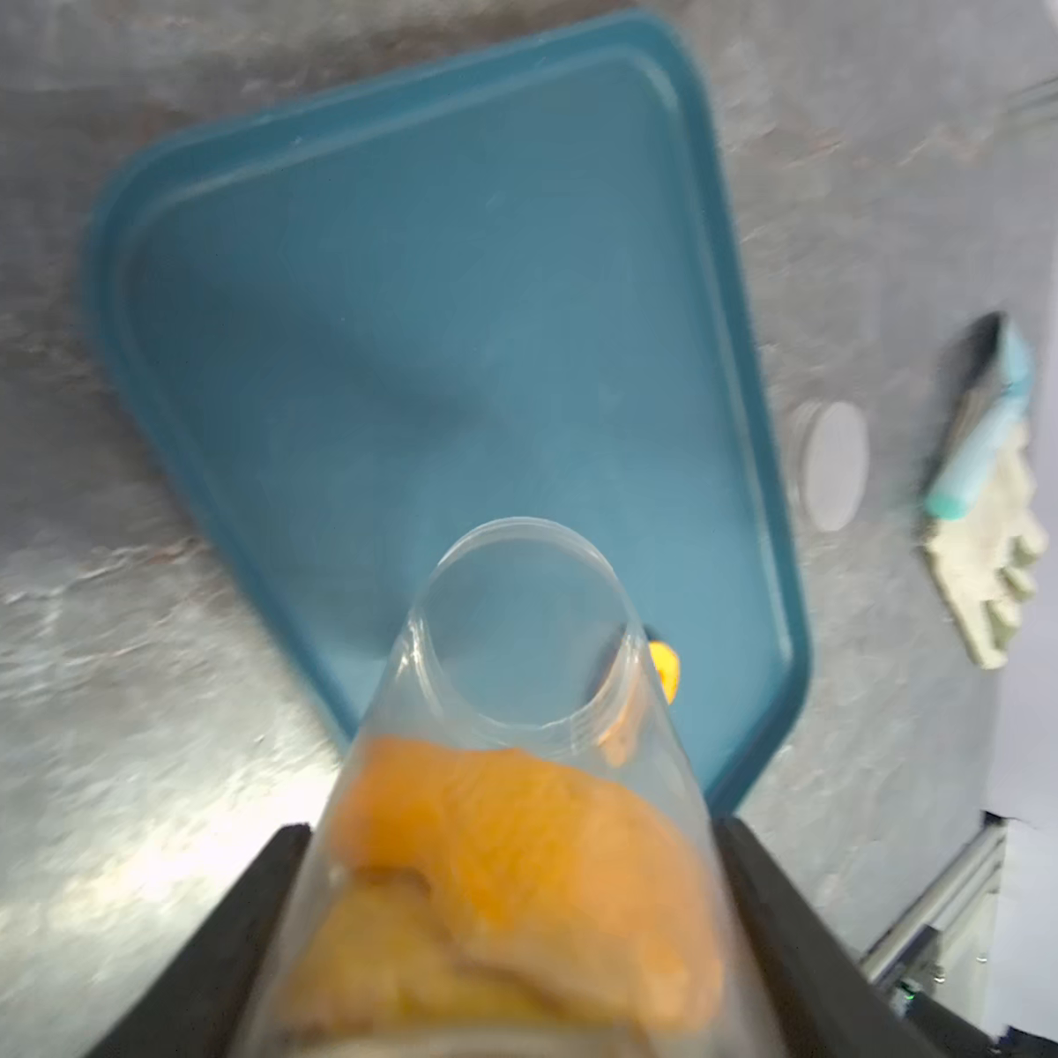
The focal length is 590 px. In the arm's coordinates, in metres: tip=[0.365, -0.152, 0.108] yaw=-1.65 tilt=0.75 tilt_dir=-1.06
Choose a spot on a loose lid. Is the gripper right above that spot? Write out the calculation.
Loose lid: at (836, 469)
Going straight down, the gripper lands at: (309, 702)
Offset right in the image ≈ 0.284 m
Offset up in the image ≈ 0.059 m
Image right, in the arm's axes = (cos(yaw), sin(yaw)) = (cos(-1.65), sin(-1.65)) = (-0.079, -0.997)
Image up, in the arm's axes = (-sin(yaw), cos(yaw)) = (0.997, -0.079)
Move = offset right × image right + offset up × image up = 0.284 × (-0.079, -0.997) + 0.059 × (0.997, -0.079) = (0.036, -0.288) m
New position = tip + move = (0.365, -0.152) + (0.036, -0.288) = (0.401, -0.440) m
Length of the move = √(0.036² + (-0.288)²) = 0.290 m
Lined up (within 0.02 m)? 0.290 ≥ 0.02, so no
